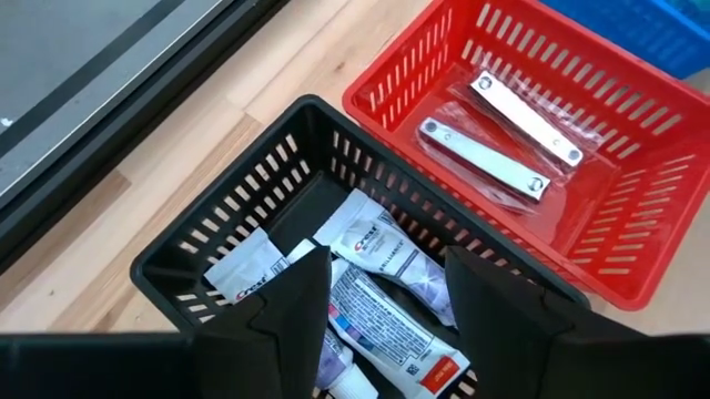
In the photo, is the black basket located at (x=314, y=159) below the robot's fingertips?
No.

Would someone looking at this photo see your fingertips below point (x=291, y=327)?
No.

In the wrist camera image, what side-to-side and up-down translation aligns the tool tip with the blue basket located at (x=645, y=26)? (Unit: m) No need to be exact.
It needs 0.15 metres right and 0.08 metres up.

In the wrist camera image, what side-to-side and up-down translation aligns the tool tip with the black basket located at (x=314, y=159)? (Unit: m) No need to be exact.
It needs 0.03 metres left and 0.01 metres up.

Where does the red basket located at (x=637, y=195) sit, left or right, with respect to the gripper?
Right, as far as I can tell.

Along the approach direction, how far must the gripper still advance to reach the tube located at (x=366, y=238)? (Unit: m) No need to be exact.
0.07 metres in the pointing direction.

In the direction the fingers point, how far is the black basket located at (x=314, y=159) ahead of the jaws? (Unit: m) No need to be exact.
Something like 0.10 metres.

